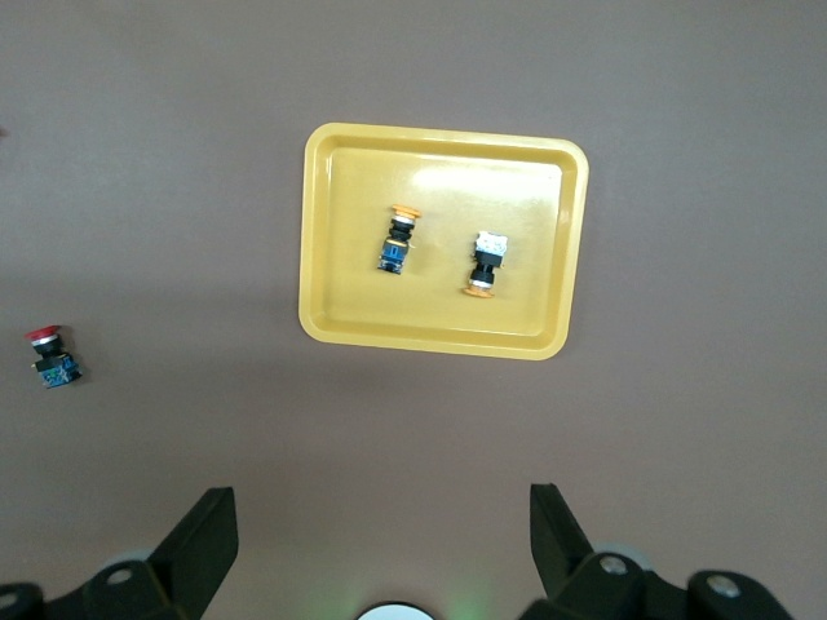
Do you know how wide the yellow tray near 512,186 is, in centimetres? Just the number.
33.0
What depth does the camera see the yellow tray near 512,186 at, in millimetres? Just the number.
610
